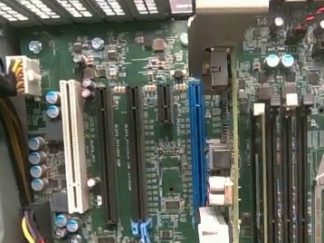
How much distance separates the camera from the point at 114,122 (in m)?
0.245

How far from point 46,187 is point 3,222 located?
0.035 meters

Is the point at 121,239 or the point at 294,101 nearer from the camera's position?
the point at 294,101

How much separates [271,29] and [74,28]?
12.9 centimetres

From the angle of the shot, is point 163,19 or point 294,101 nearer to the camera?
point 294,101

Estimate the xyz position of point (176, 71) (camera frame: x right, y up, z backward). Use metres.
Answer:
(0.010, 0.032, -0.239)

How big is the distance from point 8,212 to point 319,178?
20.5 centimetres

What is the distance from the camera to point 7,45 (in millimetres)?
249

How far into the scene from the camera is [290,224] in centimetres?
22.8

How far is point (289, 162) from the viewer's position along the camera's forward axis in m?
0.230

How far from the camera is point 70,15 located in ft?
0.762

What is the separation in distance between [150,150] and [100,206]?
0.052 meters

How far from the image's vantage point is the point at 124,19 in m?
0.241

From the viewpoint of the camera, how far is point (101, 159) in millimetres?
241

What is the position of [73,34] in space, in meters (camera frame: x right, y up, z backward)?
(-0.058, 0.056, -0.249)

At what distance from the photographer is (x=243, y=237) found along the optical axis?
234mm
